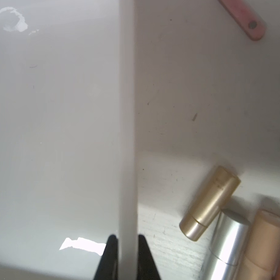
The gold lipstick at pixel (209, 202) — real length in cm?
6.5
